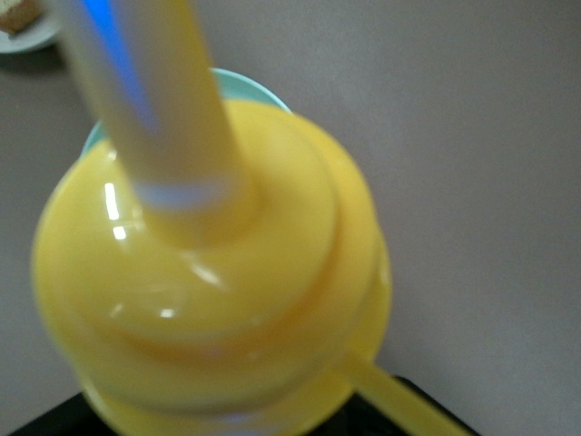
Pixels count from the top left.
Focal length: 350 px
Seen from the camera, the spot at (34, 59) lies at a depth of 12.2 inches.
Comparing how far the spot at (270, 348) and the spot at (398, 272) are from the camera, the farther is the spot at (398, 272).
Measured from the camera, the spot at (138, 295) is 4.0 inches away.
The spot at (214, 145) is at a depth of 4.5 inches.
